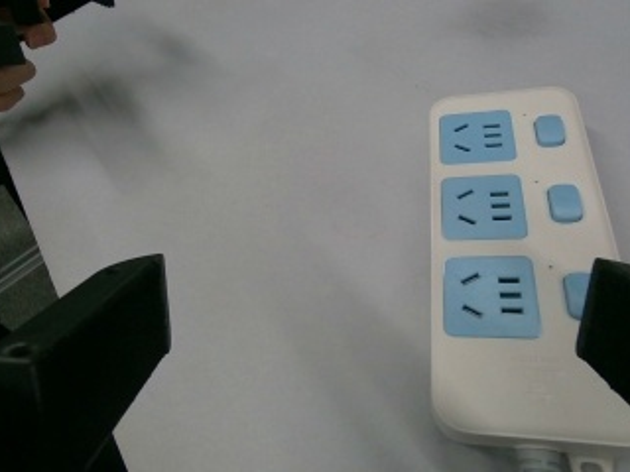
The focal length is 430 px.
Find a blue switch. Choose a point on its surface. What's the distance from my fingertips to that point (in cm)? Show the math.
Where the fingertips would meet: pixel (361, 260), depth ≈ 11.2 cm
Blue switch: pixel (564, 203), depth ≈ 17.5 cm
Ahead = object depth - fingertip depth = 17.5 - 11.2 = 6.3 cm
Right of the fingertips ≈ 8.8 cm
Down from the fingertips ≈ -2.0 cm
Distance = √(ahead² + right² + down²) = √(6.3² + 8.8² + (-2.0)²) = 11.0 cm
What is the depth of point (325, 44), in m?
0.33
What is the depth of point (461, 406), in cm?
14.6
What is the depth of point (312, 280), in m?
0.22
